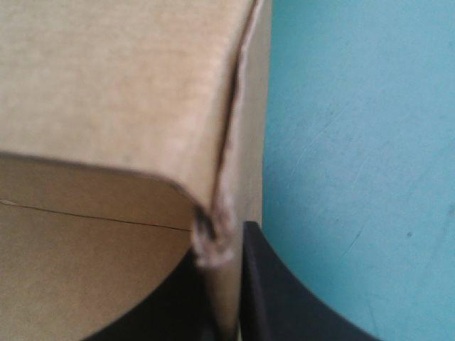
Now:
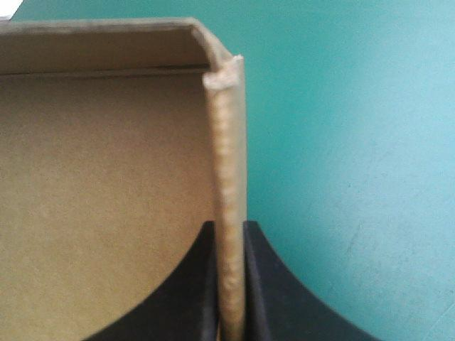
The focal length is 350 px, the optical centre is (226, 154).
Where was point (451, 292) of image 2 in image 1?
[331, 112]
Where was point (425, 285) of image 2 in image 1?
[310, 108]
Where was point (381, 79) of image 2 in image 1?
out of view
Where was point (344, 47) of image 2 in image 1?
out of view
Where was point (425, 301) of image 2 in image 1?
[308, 121]
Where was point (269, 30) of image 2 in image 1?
out of view
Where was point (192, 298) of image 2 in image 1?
on the gripper
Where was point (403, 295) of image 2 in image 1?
[291, 117]
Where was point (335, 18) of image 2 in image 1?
out of view
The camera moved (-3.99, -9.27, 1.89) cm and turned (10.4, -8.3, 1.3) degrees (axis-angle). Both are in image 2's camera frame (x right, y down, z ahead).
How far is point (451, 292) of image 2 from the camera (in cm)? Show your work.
Same point in image 1: (331, 112)
Lens distortion: small
Corrected for the turn = (331, 112) rotated by (-10.4, 8.3, -1.3) degrees = (388, 172)
Parallax in y = 172 - 292 = -120 px
Pixels from centre = 172 - 154 = 18 px
Depth = (focal length · move down - pixels from centre · move ahead) / parallax = (350 · (-9.27) - 18 · 1.89) / (-120) = (-3244.5 - 34.02) / (-120) = -3278.52 / (-120) = 27.3 cm
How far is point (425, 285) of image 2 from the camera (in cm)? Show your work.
Same point in image 1: (310, 108)
Lens distortion: small
Corrected for the turn = (310, 108) rotated by (-10.4, 8.3, -1.3) degrees = (365, 169)
Parallax in y = 169 - 285 = -116 px
Pixels from centre = 169 - 154 = 15 px
Depth = (focal length · move down - pixels from centre · move ahead) / parallax = (350 · (-9.27) - 15 · 1.89) / (-116) = (-3244.5 - 28.35) / (-116) = -3272.85 / (-116) = 28.2 cm
